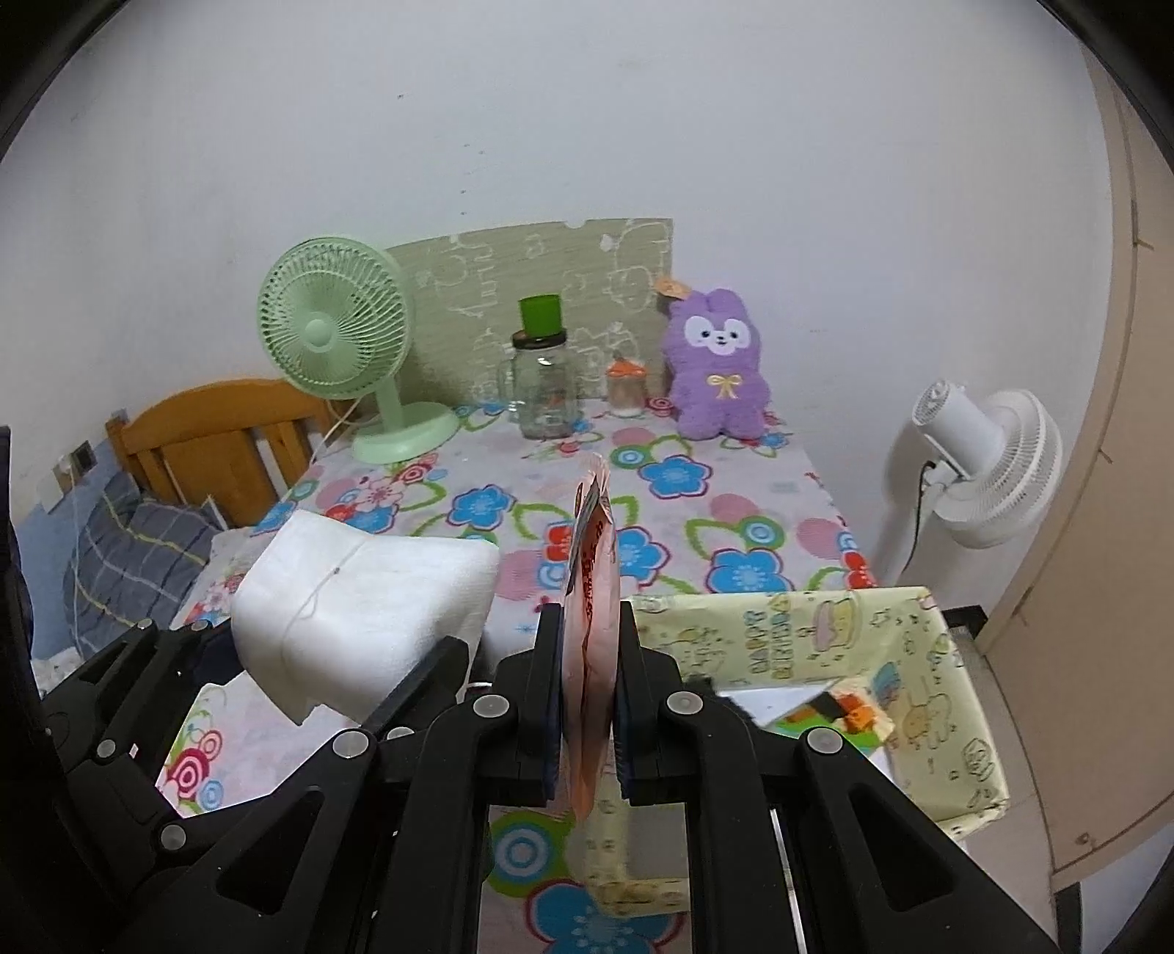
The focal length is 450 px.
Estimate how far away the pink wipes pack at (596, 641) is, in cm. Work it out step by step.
Real size ~ 1.2 cm
Opposite edges: (563, 640), (617, 642)
Size in the image = sqrt((617 - 563)**2 + (642 - 640)**2) = 54 px
Distance = focal length * real size / size in the image = 450 * 1.2 / 54 = 10.0 cm
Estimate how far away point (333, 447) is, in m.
0.649
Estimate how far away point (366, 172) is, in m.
0.498
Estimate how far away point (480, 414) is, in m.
0.690
